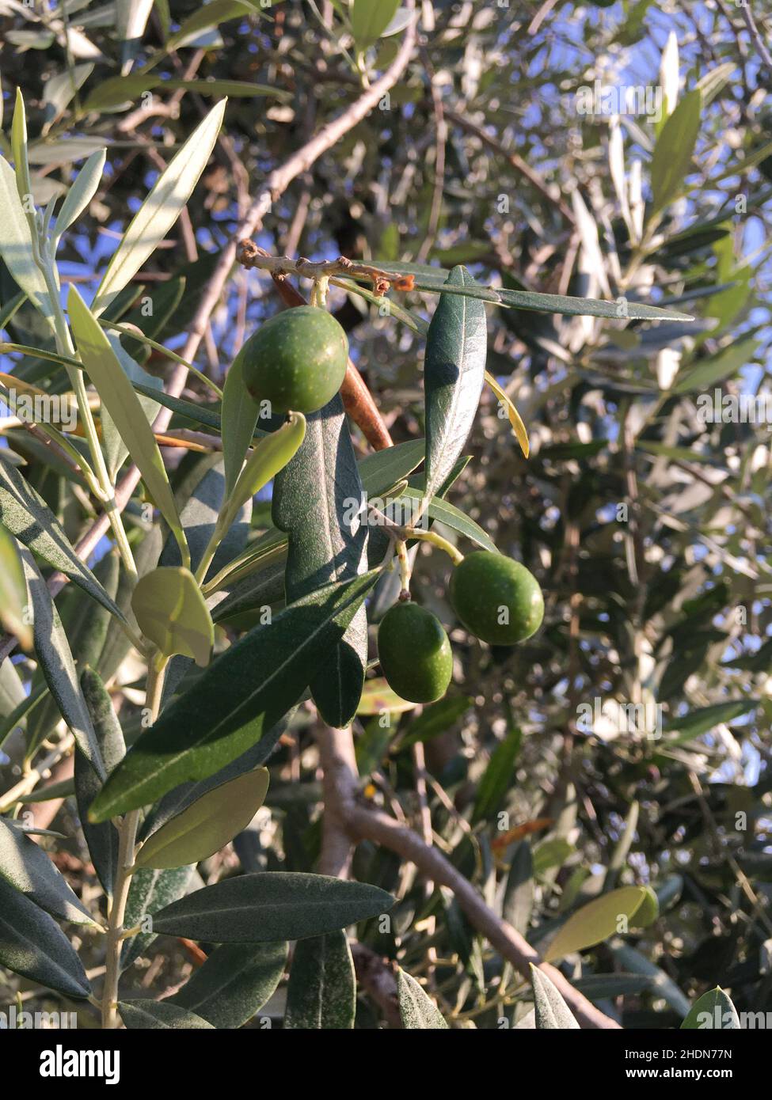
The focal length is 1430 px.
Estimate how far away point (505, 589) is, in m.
0.26
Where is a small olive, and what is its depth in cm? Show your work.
Pixel: (414, 654)
Opposite edges: (399, 603), (430, 702)
Size in the image = sqrt((430 - 399)^2 + (702 - 603)^2) = 104 px
True size: about 1.9 cm
Depth = focal length * true size / size in the image = 1430 * 1.9 / 104 = 26.1 cm
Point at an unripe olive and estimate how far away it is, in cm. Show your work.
Pixel: (295, 360)
Opposite edges: (252, 396), (340, 324)
Size in the image = sqrt((340 - 252)^2 + (396 - 324)^2) = 114 px
True size: about 1.9 cm
Depth = focal length * true size / size in the image = 1430 * 1.9 / 114 = 23.8 cm
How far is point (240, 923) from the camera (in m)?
0.27
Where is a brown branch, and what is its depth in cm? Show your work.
Pixel: (431, 868)
Opposite edges: (317, 742), (617, 1026)
Size in the image = sqrt((617 - 317)^2 + (1026 - 742)^2) = 413 px
True size: about 11.4 cm
Depth = focal length * true size / size in the image = 1430 * 11.4 / 413 = 39.5 cm
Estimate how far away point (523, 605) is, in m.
0.26
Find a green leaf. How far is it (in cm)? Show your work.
Pixel: (325, 547)
Opposite edges: (318, 411), (341, 725)
Size in the image = sqrt((341 - 318)^2 + (725 - 411)^2) = 315 px
True size: about 5.5 cm
Depth = focal length * true size / size in the image = 1430 * 5.5 / 315 = 25.0 cm
